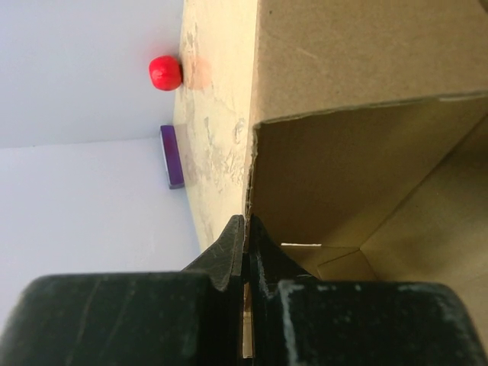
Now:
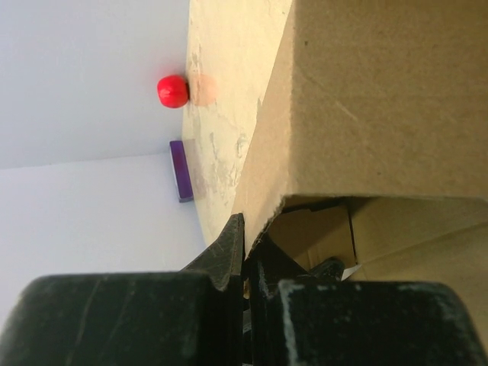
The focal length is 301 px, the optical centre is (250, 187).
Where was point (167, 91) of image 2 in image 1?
[159, 72]
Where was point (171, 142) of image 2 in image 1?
[161, 127]
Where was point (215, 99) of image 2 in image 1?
[211, 82]
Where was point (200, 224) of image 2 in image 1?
[191, 211]
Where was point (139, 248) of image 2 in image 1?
[127, 235]
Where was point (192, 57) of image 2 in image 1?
[187, 37]
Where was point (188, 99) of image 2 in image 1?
[182, 82]
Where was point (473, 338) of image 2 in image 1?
on the gripper
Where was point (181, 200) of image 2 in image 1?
[171, 187]
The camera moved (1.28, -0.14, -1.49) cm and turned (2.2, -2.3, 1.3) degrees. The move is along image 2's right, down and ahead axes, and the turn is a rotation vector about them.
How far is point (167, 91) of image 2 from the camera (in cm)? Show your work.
Same point in image 1: (159, 72)
Lens distortion: small
With the camera's turn undone = (159, 72) rotated by (-2.2, 2.3, -1.3) degrees = (171, 88)
Parallax in x = 171 - 167 = 4 px, too small to triangulate
Depth by eye: about 68.9 cm
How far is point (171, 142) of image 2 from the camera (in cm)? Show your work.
Same point in image 1: (161, 127)
Lens distortion: small
With the camera's turn undone = (161, 127) rotated by (-2.2, 2.3, -1.3) degrees = (173, 141)
Parallax in x = 173 - 171 = 2 px, too small to triangulate
Depth by eye: about 93.0 cm
